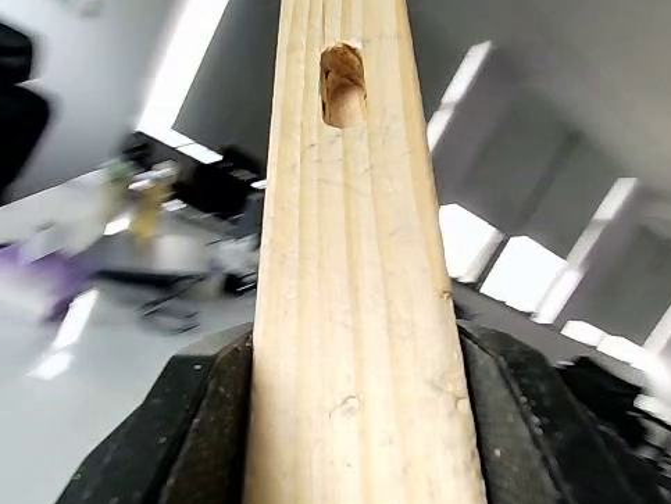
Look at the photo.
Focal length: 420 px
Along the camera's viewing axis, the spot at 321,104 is 0.11 m out.
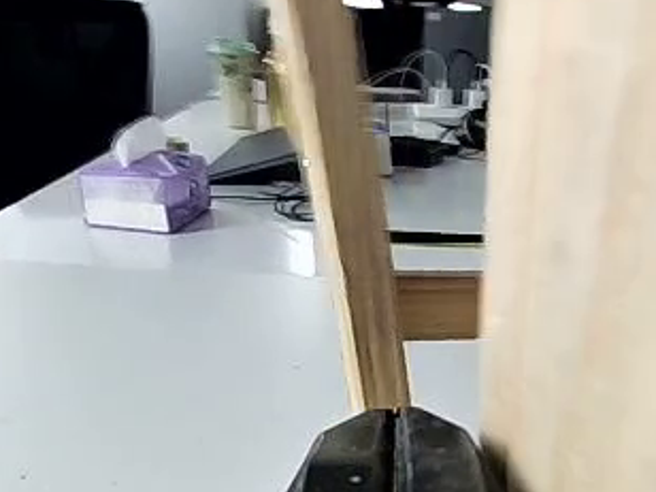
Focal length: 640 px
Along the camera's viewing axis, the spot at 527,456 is 0.07 m out.
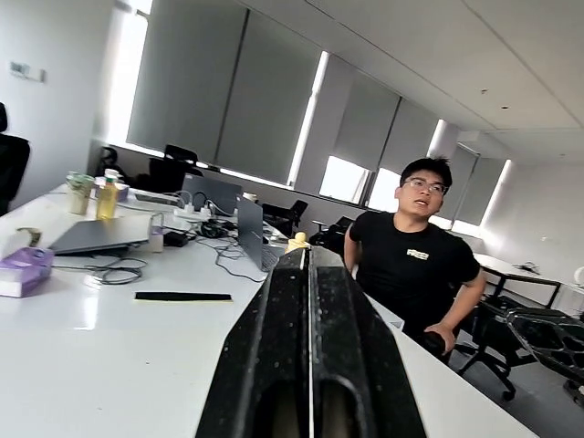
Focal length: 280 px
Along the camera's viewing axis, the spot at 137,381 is 0.41 m out.
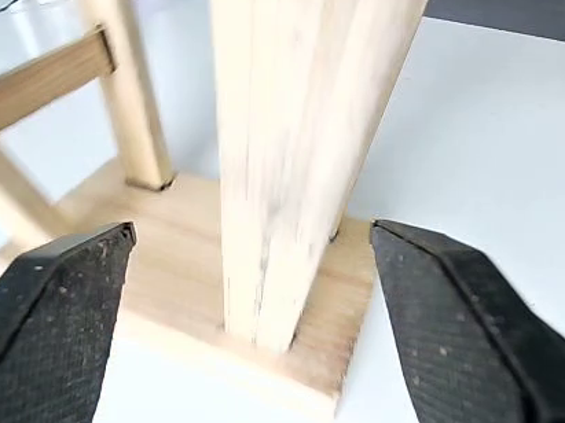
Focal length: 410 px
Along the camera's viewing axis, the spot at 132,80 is 0.25 m out.
